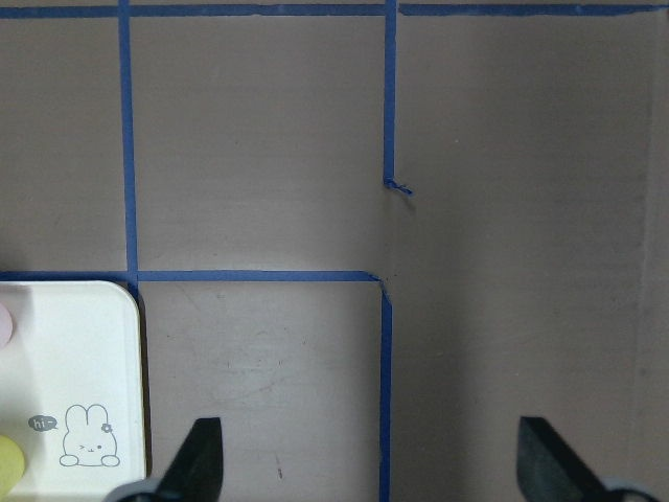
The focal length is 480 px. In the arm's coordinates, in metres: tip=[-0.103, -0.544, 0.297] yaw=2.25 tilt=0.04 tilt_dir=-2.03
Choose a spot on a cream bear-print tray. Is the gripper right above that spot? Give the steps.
Cream bear-print tray: at (70, 361)
Going straight down, the gripper lands at: (355, 291)
Error right in the picture ≈ -0.274 m
Error up in the picture ≈ -0.065 m
Picture right, in the arm's axes = (cos(yaw), sin(yaw)) = (cos(2.25), sin(2.25)) = (-0.628, 0.778)
Picture up, in the arm's axes = (-sin(yaw), cos(yaw)) = (-0.778, -0.628)
Move = error right × picture right + error up × picture up = -0.274 × (-0.628, 0.778) + (-0.065) × (-0.778, -0.628) = (0.223, -0.172) m
Goal = tip + move = (-0.103, -0.544) + (0.223, -0.172) = (0.120, -0.716) m
Distance to move = √(0.223² + (-0.172)²) = 0.282 m
Lined up (within 0.02 m)? 0.282 ≥ 0.02, so no
